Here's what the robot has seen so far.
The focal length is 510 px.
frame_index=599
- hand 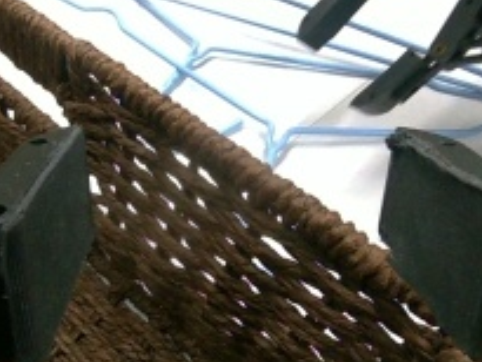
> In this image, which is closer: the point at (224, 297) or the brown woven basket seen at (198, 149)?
The brown woven basket seen at (198, 149) is nearer.
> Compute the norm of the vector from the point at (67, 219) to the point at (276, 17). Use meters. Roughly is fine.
About 0.34m apart.
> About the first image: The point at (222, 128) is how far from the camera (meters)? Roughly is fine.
0.32m, roughly.
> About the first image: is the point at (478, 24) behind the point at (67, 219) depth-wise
Yes
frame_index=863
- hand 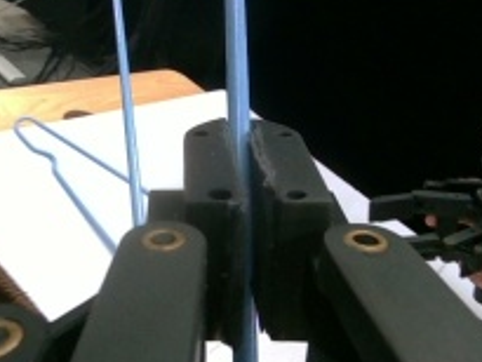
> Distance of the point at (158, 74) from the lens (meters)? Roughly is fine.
I'd say 0.79m.
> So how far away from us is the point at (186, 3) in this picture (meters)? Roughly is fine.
The depth is 1.61m.
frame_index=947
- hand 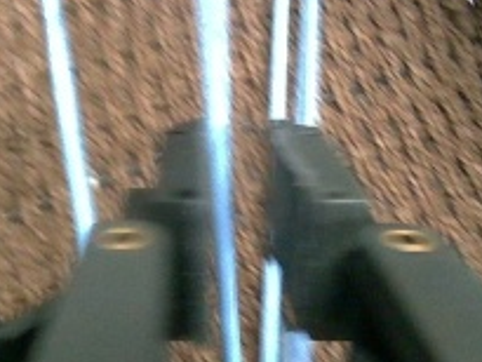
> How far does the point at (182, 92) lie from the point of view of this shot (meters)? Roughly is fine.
It's 0.20m away.
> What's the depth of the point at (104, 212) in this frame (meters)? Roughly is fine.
0.18m or so.
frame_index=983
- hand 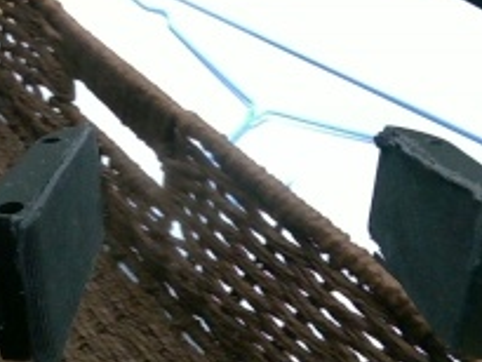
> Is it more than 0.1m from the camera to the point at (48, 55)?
Yes
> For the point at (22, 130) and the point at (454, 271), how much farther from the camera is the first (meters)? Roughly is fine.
by 0.23m
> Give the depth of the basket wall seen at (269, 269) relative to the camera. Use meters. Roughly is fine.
Roughly 0.20m from the viewpoint.
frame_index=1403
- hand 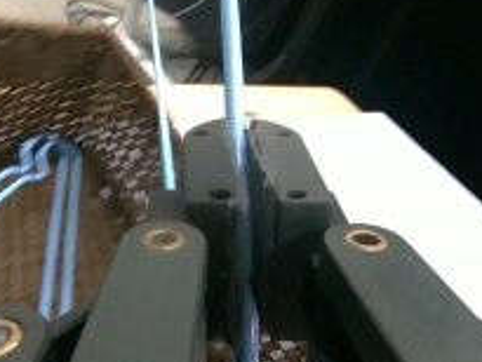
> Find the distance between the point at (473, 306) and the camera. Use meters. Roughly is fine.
Around 0.53m.
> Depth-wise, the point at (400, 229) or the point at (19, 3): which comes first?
the point at (400, 229)
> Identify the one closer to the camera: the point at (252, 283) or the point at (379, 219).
The point at (252, 283) sits closer.
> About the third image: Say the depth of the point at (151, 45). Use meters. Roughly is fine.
Close to 0.20m.
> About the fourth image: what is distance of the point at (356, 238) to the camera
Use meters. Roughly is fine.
0.33m from the camera.
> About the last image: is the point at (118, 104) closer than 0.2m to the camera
No
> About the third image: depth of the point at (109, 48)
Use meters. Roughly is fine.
Somewhere near 0.20m.
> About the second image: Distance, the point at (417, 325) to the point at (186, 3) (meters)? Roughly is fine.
That's roughly 1.66m.
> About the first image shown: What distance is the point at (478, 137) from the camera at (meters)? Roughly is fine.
Maybe 0.35m.
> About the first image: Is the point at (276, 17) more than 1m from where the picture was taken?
No
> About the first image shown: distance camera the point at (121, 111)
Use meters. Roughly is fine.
Close to 0.17m.
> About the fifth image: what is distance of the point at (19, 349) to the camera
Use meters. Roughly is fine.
Approximately 0.06m.
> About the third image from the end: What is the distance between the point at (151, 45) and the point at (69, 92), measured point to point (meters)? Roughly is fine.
I'd say 0.04m.
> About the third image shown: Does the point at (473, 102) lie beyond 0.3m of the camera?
No
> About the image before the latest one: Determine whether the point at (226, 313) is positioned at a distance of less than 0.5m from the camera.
Yes
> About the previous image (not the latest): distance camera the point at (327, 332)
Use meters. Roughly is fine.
Estimated at 0.18m.
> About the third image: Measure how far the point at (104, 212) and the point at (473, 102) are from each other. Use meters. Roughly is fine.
The distance is about 0.16m.
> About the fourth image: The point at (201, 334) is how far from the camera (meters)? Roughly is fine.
Somewhere near 0.25m.
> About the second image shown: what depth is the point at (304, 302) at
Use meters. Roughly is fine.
Estimated at 0.09m.
